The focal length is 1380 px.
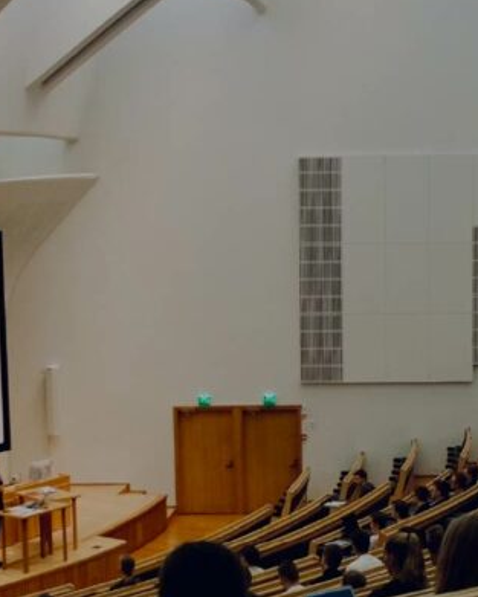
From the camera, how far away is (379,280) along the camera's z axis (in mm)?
13426

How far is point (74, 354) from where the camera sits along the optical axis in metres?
13.7

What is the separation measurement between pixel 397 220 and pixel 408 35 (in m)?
1.74

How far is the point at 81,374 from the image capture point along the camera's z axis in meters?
13.7

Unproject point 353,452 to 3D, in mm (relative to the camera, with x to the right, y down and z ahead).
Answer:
(1119, 1508, 13382)

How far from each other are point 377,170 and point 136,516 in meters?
4.04

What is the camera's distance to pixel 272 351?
44.3 ft

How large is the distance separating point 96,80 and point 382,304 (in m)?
3.49

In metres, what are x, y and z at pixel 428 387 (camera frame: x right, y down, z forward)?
(1.85, 0.86, 13.39)

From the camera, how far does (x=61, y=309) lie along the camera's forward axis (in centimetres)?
1371

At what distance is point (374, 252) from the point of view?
44.0 feet

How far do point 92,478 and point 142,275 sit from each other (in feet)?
6.83

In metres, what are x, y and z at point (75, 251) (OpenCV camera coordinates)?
(-1.59, -0.46, 13.67)

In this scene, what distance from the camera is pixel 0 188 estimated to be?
1293cm

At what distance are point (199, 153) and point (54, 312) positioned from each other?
2115 mm

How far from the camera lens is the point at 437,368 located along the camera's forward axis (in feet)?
43.9

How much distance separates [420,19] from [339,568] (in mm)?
7546

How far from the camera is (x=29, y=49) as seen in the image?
12278mm
